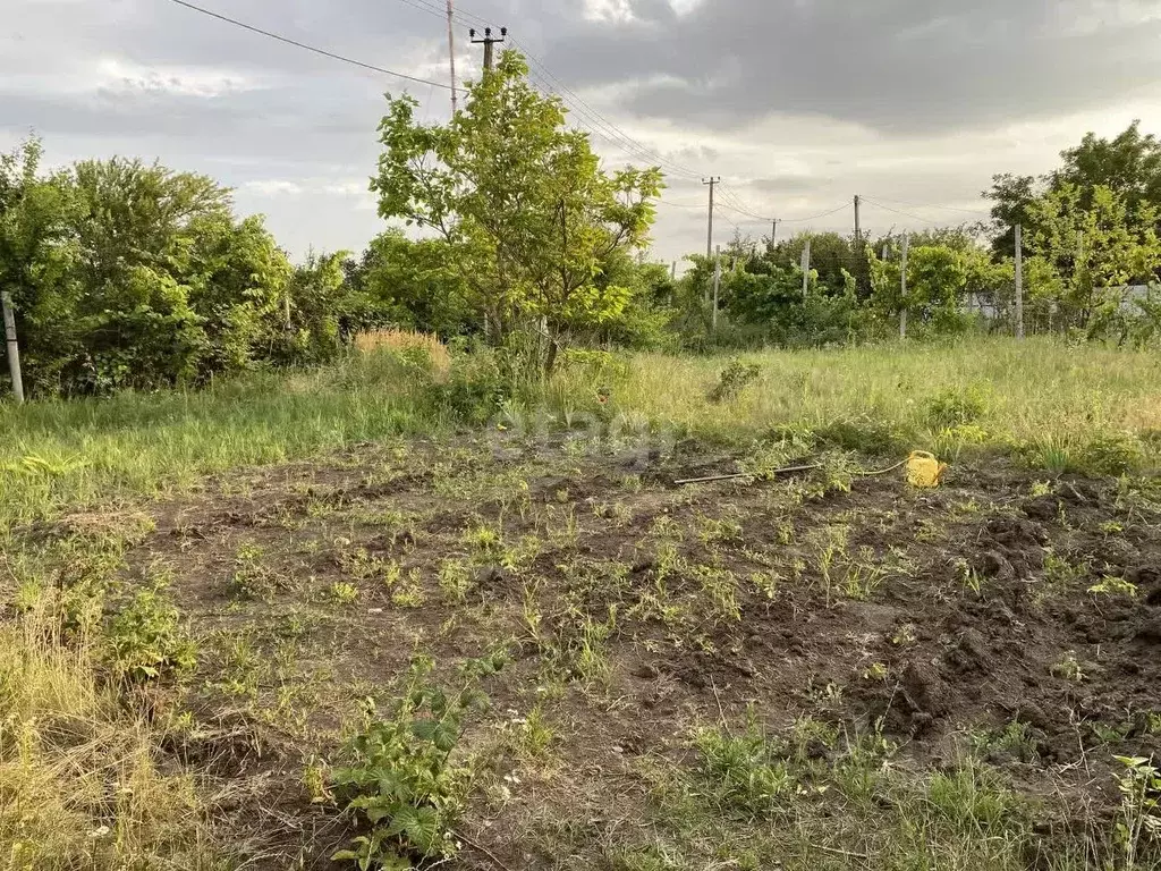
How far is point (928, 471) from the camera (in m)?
5.031
